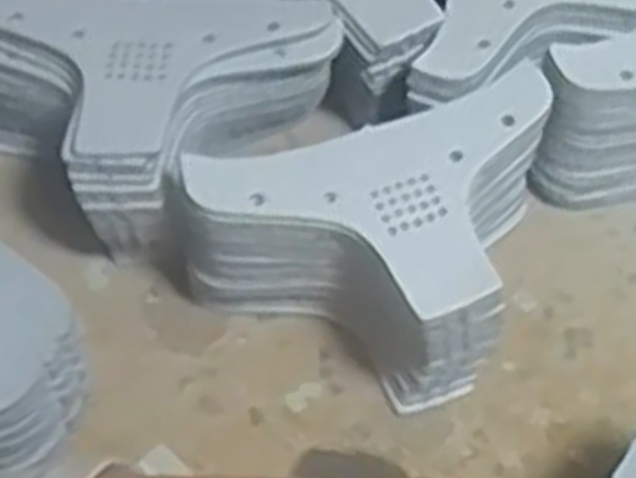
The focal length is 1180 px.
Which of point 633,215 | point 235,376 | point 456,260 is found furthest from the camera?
point 633,215

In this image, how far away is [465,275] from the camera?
0.34 m

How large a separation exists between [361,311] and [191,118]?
86 millimetres

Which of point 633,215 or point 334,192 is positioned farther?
point 633,215

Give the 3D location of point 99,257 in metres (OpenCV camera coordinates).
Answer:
(-0.075, 0.006, 0.410)

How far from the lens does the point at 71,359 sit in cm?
34.2

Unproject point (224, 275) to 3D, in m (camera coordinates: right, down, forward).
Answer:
(-0.030, 0.011, 0.377)

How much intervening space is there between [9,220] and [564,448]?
0.20 metres

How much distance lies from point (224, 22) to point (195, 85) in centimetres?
2.7

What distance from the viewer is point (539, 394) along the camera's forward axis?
0.39 meters

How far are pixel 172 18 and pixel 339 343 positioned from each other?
4.84 inches

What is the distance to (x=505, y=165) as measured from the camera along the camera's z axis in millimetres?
385

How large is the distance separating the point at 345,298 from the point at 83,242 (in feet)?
0.32

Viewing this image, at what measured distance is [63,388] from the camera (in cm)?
34.5

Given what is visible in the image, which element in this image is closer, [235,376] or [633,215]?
[235,376]

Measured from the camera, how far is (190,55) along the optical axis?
1.280 ft

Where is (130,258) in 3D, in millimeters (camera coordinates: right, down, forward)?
(-64, 7, 408)

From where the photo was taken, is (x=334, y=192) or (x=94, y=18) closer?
(x=334, y=192)

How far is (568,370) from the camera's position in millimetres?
390

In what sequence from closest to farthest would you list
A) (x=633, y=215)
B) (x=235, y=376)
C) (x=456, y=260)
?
1. (x=456, y=260)
2. (x=235, y=376)
3. (x=633, y=215)

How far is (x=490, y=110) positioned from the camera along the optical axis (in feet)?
1.24

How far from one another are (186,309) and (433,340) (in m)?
0.09

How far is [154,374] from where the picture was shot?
384mm
